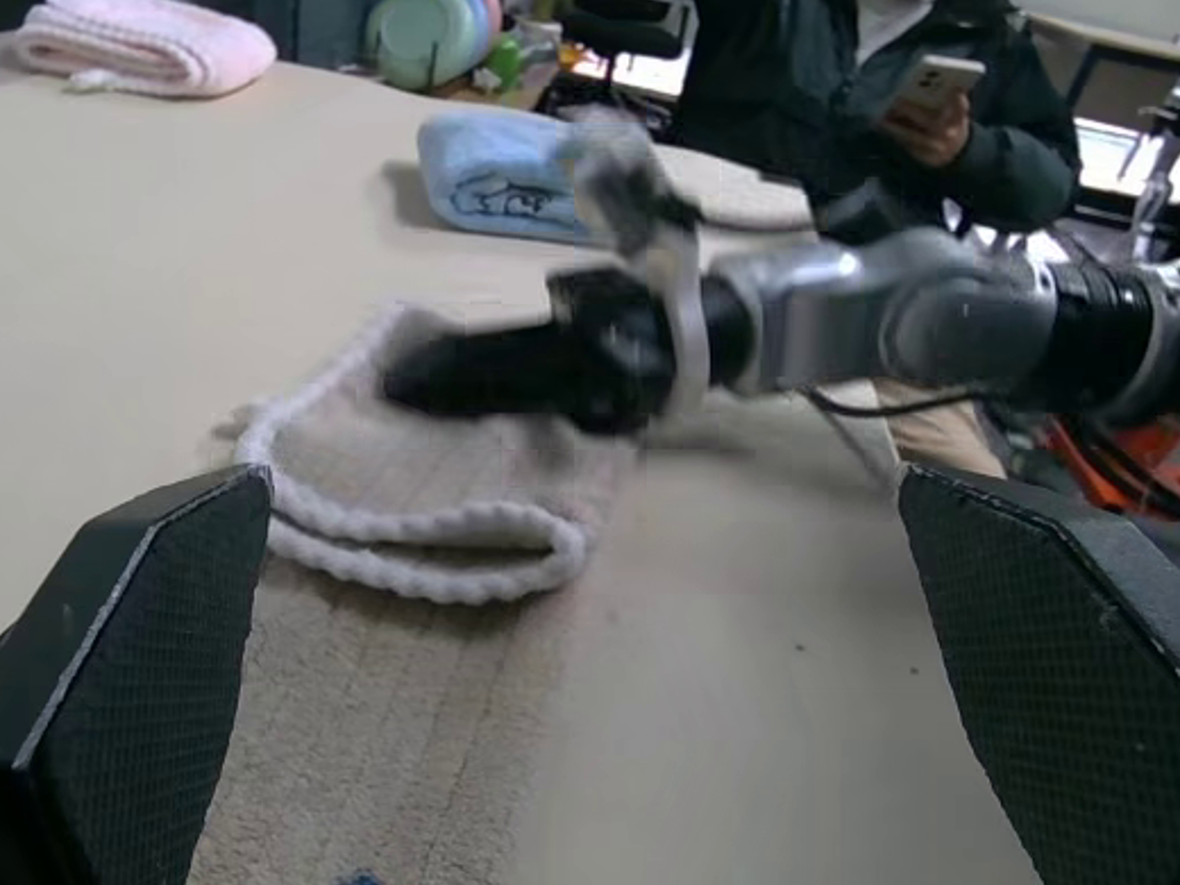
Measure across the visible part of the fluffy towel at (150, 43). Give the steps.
Real size ≈ 19.1 cm
Edges: (18, 32), (275, 54)
Size in the image = √((275 - 18)² + (54 - 32)²) = 258 px
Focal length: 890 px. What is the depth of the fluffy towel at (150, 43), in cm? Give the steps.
Depth = focal length · real size / size in the image = 890 · 19.1 / 258 = 65.9 cm
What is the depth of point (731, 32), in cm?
112.0
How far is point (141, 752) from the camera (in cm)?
6.9
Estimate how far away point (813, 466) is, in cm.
37.5
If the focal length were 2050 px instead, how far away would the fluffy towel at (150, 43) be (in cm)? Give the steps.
Depth = focal length · real size / size in the image = 2050 · 19.1 / 258 = 151.8 cm
